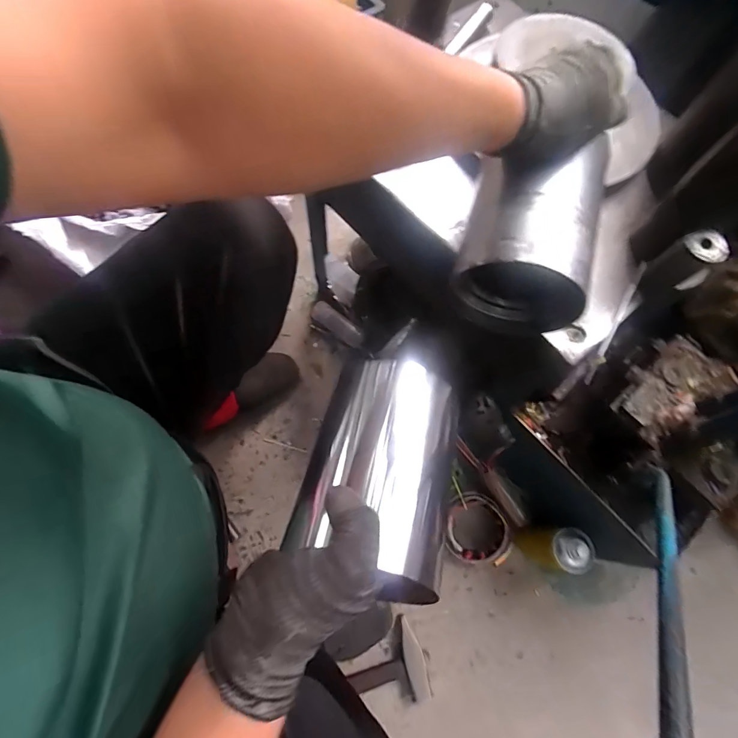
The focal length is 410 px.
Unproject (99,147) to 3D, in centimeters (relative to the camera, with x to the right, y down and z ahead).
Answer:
(-11.8, -9.7, 17.9)

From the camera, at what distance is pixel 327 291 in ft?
2.833

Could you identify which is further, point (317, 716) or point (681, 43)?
point (681, 43)

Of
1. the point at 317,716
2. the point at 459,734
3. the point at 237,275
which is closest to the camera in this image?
the point at 317,716

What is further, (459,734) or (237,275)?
(459,734)

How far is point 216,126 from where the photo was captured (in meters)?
0.194

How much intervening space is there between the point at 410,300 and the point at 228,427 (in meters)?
0.444

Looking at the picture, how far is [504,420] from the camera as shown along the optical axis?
0.610m

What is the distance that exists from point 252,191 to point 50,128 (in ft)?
0.335

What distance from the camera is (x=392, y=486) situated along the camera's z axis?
0.312m

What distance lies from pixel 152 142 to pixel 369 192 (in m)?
0.541

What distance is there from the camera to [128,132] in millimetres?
180

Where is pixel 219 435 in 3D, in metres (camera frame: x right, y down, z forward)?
(-0.296, 0.131, 0.808)

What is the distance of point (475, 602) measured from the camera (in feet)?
2.427

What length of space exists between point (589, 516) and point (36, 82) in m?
0.803

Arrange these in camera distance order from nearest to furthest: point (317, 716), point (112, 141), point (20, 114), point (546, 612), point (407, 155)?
point (20, 114) → point (112, 141) → point (407, 155) → point (317, 716) → point (546, 612)

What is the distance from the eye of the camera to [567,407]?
1.878 ft

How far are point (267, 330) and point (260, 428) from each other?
399 mm

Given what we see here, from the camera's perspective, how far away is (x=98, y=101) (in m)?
0.166

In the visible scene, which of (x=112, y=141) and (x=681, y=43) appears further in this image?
(x=681, y=43)

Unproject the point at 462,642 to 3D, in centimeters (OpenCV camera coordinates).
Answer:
(16.4, 47.6, 71.3)

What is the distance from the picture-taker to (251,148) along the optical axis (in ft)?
0.692

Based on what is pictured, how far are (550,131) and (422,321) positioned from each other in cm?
53.2
